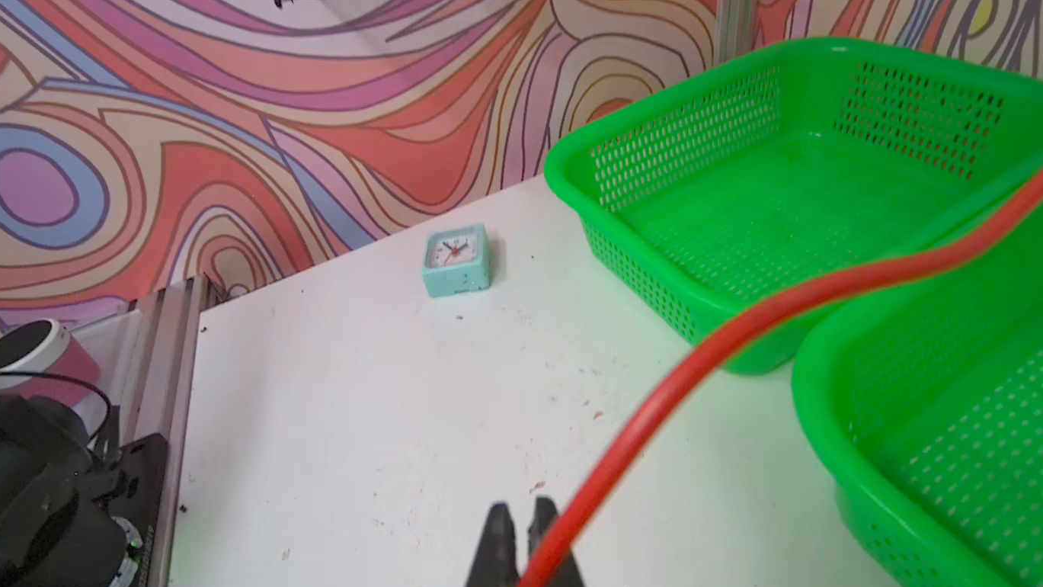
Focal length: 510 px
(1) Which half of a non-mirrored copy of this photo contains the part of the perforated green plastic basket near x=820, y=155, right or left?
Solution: right
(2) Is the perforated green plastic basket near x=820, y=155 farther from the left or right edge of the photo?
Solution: left
